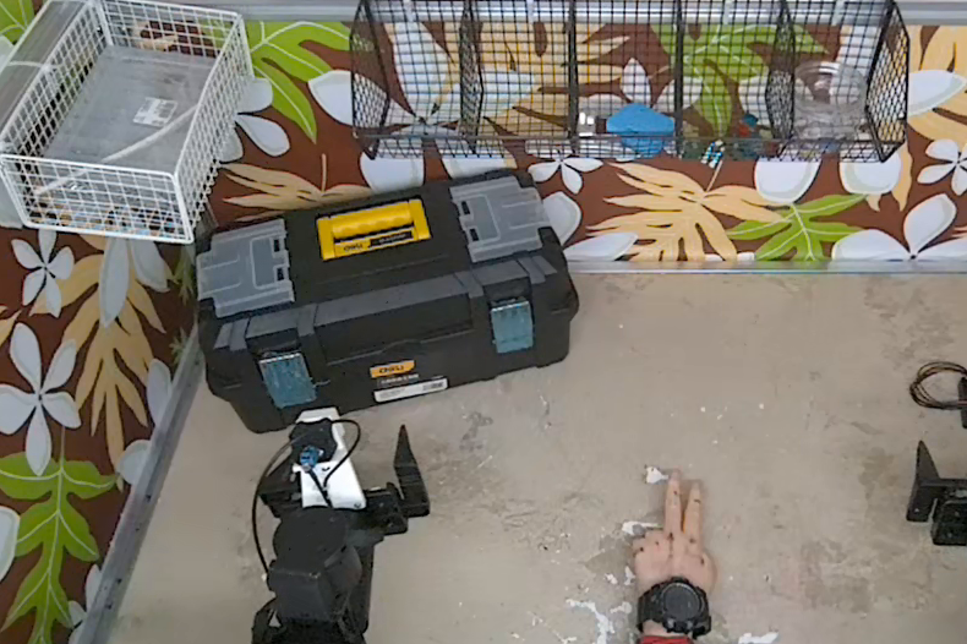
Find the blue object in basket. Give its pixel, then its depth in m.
(645, 132), 0.951 m
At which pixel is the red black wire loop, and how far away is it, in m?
(966, 398), 1.081 m
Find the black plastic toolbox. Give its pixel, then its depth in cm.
(384, 298), 96.8 cm
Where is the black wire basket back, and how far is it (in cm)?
(489, 55), 99.8 cm
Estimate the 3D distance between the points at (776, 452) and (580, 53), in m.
0.508
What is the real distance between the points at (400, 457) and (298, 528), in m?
0.148
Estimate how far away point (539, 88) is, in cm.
102.1
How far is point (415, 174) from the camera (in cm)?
115.2
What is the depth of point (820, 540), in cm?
98.2
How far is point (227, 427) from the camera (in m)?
1.057
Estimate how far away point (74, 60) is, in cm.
88.1
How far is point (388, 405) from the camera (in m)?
1.079
